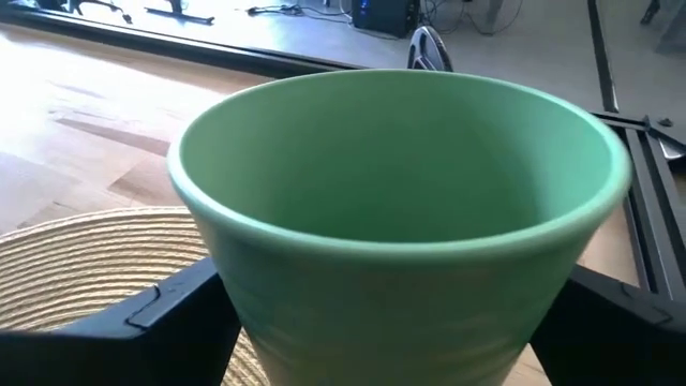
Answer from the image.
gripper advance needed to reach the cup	20 millimeters.
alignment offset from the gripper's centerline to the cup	6 millimeters right / 4 millimeters up.
